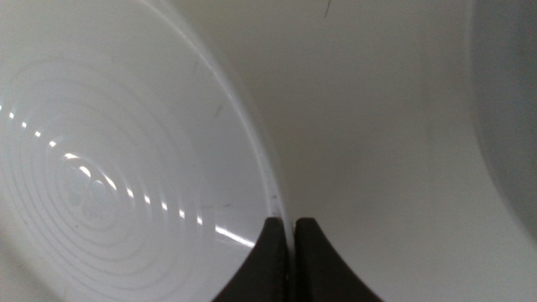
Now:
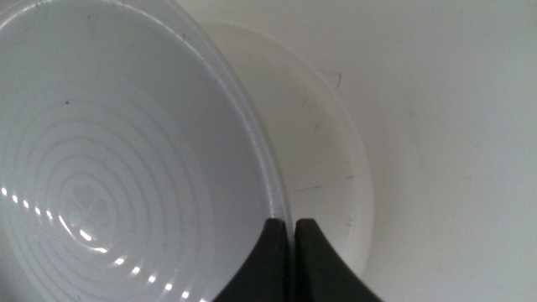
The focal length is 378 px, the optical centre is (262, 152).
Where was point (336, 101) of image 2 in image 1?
[323, 35]
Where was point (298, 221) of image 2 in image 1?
on the gripper
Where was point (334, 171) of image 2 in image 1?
[313, 131]
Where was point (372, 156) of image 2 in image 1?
[365, 114]
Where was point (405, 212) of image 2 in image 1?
[401, 190]
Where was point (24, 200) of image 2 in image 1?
out of view
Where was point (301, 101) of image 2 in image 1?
[276, 33]
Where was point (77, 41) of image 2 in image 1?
out of view
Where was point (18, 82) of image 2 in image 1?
out of view
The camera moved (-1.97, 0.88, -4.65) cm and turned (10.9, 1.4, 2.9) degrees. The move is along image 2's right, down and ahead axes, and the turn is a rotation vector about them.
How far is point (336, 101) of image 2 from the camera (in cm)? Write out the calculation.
In image 1: (323, 35)
Lens distortion: small
With the camera's turn undone = (323, 35) rotated by (-10.9, -1.4, -2.9) degrees = (307, 108)
Disparity in x = 307 − 336 = -29 px
Pixels from centre = 307 − 262 = 45 px
Depth = (focal length × move right − pixels from centre × move ahead) / disparity = (378 × (-1.97) − 45 × (-4.65)) / (-29) = (-744.66 − (-209.25)) / (-29) = -535.41 / (-29) = 18.5 cm
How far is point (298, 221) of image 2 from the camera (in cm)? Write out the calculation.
In image 1: it moves with the camera, so can't triangulate
Depth by eye ≈ 11.9 cm
